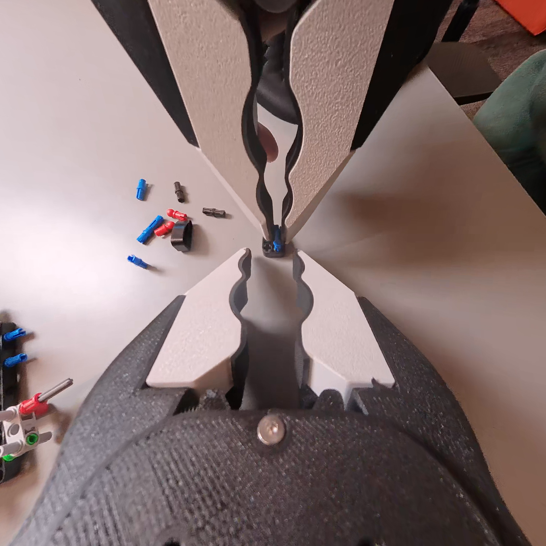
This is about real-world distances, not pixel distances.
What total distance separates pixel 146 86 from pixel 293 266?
0.749 ft

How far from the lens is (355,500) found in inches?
1.61

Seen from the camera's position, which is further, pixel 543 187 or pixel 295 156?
pixel 543 187

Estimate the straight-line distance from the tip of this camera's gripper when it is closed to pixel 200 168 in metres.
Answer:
0.095

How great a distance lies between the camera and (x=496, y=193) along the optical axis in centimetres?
16.9

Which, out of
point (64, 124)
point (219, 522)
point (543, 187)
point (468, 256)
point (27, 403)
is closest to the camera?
point (219, 522)

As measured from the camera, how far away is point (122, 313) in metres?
0.150

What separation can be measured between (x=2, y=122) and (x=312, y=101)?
0.966 feet

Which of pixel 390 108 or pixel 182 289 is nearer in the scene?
pixel 182 289

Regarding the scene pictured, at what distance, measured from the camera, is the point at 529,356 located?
0.444ft

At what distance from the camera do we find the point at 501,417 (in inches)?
4.98

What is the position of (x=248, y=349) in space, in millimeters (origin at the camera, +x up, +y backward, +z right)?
(-47, -141, -15)

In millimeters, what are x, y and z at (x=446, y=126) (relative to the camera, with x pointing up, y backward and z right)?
(121, -189, 143)

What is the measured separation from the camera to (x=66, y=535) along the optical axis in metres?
0.037

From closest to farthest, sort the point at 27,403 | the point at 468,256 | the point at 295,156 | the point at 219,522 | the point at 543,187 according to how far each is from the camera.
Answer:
the point at 219,522, the point at 295,156, the point at 27,403, the point at 468,256, the point at 543,187

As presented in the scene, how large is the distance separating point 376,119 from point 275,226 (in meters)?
0.069

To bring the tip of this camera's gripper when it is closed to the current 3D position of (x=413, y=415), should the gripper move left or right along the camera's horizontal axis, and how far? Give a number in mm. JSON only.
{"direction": "right", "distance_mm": 35}

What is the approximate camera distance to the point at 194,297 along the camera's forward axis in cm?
9.4

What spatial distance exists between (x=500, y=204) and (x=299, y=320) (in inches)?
6.68

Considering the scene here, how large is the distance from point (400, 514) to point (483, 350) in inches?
5.62

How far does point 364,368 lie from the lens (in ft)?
0.220

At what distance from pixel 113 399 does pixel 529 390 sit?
20.3 cm

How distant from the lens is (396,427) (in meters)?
0.054

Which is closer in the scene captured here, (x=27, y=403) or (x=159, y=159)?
(x=27, y=403)

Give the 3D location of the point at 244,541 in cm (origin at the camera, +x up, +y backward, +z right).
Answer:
(-4.3, -3.7, -0.5)

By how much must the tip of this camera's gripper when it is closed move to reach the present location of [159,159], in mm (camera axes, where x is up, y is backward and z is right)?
(78, -34, -92)

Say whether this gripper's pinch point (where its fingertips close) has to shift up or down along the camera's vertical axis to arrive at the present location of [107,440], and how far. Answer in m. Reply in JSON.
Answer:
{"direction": "down", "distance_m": 0.052}
